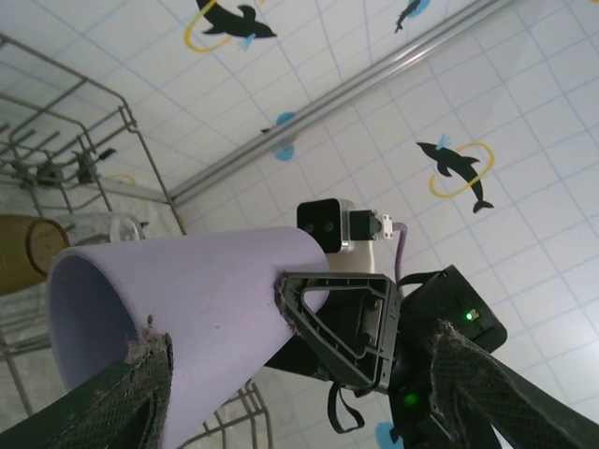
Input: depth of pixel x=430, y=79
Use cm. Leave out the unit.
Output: 74.1
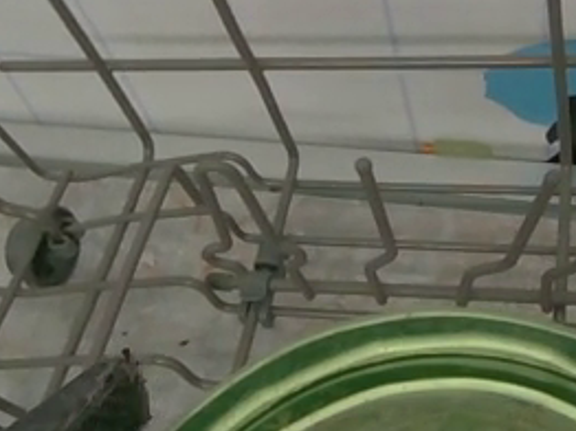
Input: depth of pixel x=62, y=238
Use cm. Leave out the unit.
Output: 38.2
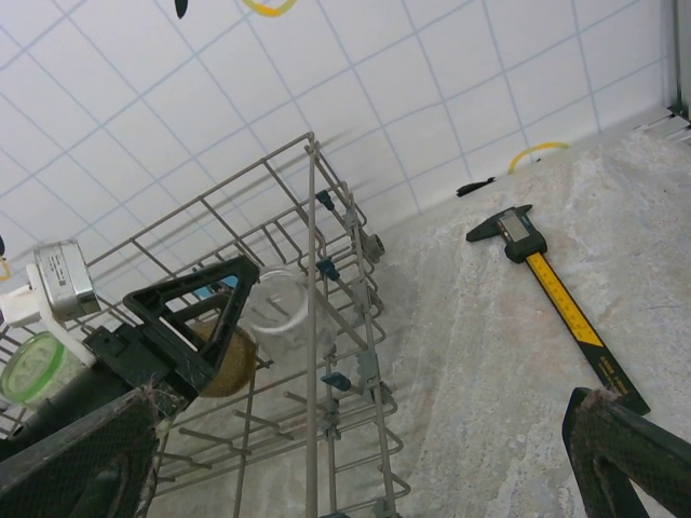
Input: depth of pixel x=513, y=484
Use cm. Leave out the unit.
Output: 27.7
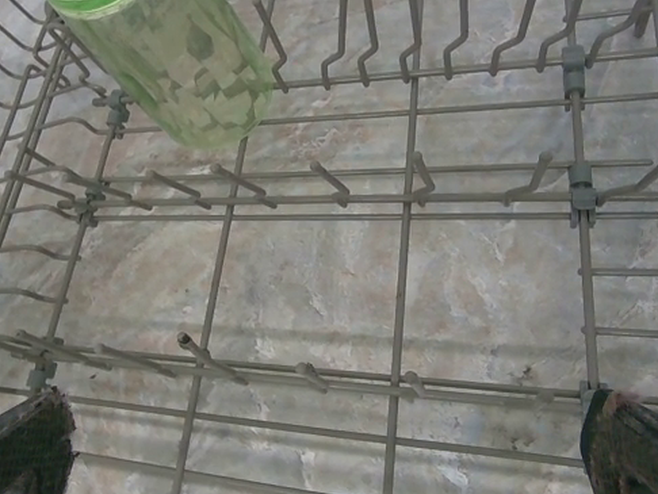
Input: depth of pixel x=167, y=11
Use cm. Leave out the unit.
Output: 22.6
